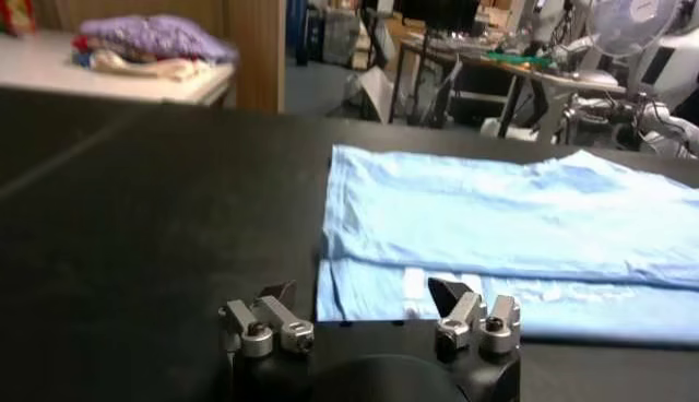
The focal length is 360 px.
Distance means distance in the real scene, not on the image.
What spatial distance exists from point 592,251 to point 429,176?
181 millimetres

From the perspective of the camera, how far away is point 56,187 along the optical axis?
0.31m

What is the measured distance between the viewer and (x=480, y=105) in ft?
12.38

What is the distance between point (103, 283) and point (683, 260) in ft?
1.60

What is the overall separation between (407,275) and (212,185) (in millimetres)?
211

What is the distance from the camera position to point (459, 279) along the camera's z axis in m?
0.27

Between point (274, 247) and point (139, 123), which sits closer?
point (274, 247)

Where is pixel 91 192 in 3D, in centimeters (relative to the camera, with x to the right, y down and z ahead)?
(-22.8, -0.9, 31.3)

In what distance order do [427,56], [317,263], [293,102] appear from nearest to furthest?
[317,263] < [427,56] < [293,102]

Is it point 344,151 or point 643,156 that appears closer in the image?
point 344,151

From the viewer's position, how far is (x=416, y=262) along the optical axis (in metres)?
0.28

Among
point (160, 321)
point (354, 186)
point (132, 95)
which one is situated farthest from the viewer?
point (132, 95)

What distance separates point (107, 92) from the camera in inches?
22.82

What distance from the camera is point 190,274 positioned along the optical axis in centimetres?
24.4

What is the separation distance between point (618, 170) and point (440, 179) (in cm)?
32.1

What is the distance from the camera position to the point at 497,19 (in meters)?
5.67

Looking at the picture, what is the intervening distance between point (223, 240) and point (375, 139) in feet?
1.02

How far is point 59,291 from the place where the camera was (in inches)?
8.54

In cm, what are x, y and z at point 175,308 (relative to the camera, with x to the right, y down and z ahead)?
(-10.7, 6.4, 21.7)

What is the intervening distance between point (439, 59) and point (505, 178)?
188.3 cm

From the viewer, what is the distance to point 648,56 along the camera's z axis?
5.499 ft

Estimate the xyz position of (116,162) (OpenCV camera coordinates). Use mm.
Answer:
(-243, -42, 369)

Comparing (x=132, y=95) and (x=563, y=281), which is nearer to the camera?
(x=563, y=281)
